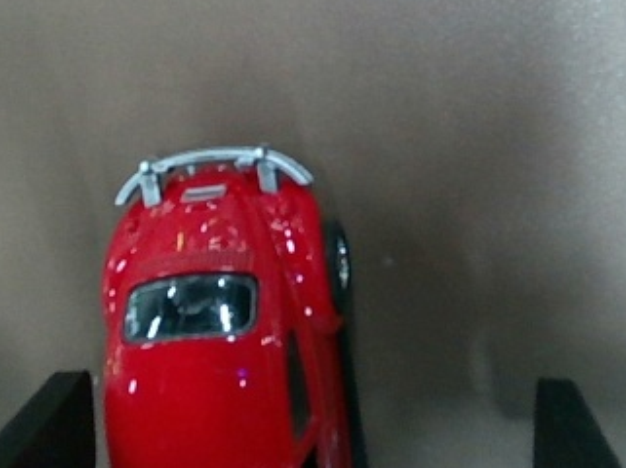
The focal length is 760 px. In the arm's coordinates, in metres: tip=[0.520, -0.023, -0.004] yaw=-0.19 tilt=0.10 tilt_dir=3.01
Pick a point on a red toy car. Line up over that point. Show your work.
Red toy car: pixel (234, 422)
Going straight down, the gripper lands at: (321, 396)
Error right in the picture ≈ -0.006 m
Error up in the picture ≈ 0.017 m (measured in the arm's xy plane; from this camera angle, the point appears below the landing spot)
Picture right, in the arm's axes = (cos(yaw), sin(yaw)) = (cos(-0.19), sin(-0.19)) = (0.982, -0.189)
Picture up, in the arm's axes = (-sin(yaw), cos(yaw)) = (0.189, 0.982)
Move = error right * picture right + error up * picture up = -0.006 * (0.982, -0.189) + 0.017 * (0.189, 0.982) = (-0.003, 0.018) m
Target = tip + move = (0.520, -0.023) + (-0.003, 0.018) = (0.517, -0.005) m
Length of the move = sqrt((-0.003)^2 + 0.018^2) = 0.018 m
Lined up already (within 0.02 m)? 0.018 < 0.02, so yes
